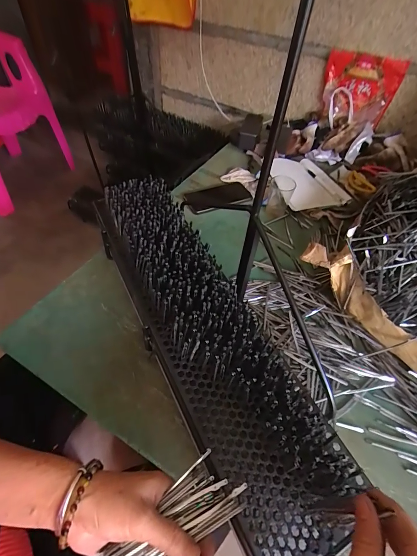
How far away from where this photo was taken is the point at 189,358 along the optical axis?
0.383 m

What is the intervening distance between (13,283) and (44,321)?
0.890 metres

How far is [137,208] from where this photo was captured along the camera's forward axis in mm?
515

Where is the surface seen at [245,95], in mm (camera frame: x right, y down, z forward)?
(134, -666, 1085)

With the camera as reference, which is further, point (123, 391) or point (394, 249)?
point (394, 249)

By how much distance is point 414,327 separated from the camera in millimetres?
464

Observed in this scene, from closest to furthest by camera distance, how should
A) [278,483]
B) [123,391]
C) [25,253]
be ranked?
[278,483] < [123,391] < [25,253]

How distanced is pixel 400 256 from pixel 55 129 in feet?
6.135

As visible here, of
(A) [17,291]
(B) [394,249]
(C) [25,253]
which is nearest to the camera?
(B) [394,249]

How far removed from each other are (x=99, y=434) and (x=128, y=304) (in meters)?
0.208

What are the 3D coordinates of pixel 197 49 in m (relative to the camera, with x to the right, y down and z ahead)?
(-0.036, -0.751, 0.977)

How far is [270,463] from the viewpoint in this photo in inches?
12.50

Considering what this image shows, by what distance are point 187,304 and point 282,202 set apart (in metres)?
0.455

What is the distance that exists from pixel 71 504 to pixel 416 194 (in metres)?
0.706

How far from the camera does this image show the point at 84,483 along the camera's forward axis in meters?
0.255

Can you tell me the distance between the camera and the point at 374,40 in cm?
81.4

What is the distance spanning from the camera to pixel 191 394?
1.166 feet

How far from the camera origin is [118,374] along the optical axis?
456 millimetres

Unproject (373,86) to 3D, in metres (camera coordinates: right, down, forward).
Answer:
(0.483, -0.559, 0.868)

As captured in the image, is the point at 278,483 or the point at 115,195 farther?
the point at 115,195

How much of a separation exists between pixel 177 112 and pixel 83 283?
3.191 ft

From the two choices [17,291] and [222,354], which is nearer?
[222,354]

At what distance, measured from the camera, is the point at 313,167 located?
841 mm
